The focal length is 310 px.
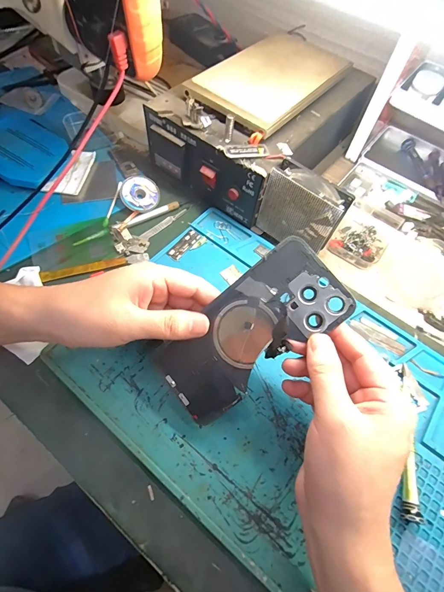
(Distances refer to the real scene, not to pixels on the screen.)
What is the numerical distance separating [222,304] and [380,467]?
0.478ft

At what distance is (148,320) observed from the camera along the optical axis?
222 millimetres

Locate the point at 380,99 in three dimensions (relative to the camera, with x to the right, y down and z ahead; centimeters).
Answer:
(19.2, -23.8, 37.4)

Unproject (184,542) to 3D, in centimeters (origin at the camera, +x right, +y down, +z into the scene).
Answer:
(-2.8, 18.1, 22.7)

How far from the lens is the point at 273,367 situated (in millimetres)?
293

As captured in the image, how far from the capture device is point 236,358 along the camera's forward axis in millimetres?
243

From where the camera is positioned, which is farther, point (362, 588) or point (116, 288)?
point (116, 288)

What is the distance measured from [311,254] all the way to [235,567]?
0.23 metres

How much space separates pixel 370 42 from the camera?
42.7 centimetres

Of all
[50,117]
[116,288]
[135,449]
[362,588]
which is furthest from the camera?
[50,117]

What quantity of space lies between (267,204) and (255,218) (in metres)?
0.03

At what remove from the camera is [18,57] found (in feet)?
1.72

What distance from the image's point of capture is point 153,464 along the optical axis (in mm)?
247

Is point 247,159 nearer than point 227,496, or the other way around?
point 227,496

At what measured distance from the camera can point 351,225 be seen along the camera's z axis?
0.39m

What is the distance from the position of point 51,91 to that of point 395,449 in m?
0.63

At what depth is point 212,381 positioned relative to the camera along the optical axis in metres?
0.25

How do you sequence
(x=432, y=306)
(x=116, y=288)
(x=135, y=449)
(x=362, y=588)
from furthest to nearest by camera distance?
(x=432, y=306), (x=135, y=449), (x=116, y=288), (x=362, y=588)

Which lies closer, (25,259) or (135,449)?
(135,449)

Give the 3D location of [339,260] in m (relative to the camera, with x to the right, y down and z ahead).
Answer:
(0.141, -0.042, 0.370)

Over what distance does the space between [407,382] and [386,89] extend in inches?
13.11

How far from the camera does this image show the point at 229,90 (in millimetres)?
339
